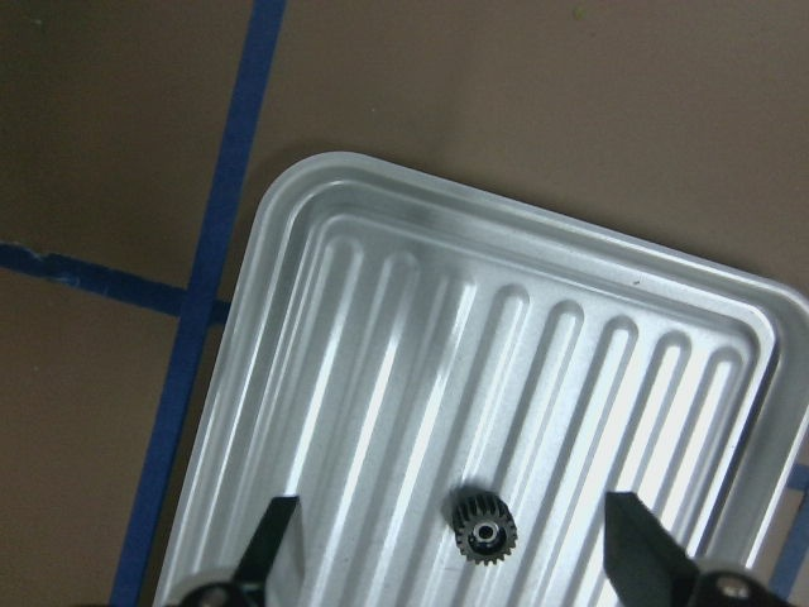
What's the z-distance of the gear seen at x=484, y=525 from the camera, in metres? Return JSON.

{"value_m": 0.207}

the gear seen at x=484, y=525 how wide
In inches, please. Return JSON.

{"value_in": 0.8}

